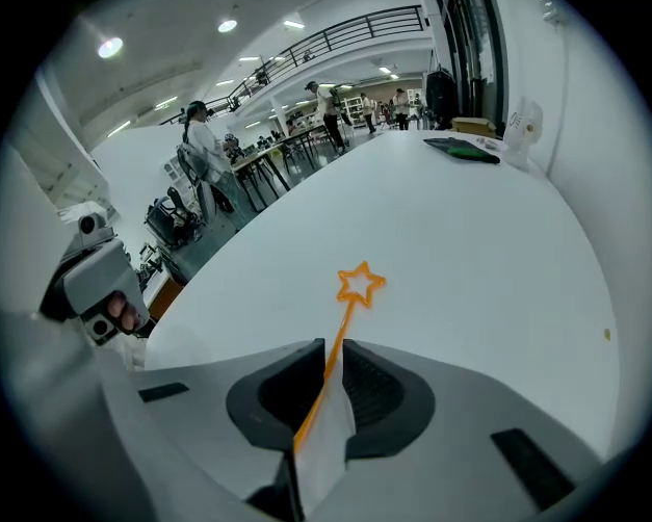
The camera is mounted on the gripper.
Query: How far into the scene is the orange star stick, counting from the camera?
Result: 130mm
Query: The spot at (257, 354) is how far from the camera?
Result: 123mm
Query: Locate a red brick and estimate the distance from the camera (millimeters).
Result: I can't spot any red brick.
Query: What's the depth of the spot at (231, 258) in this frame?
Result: 240mm
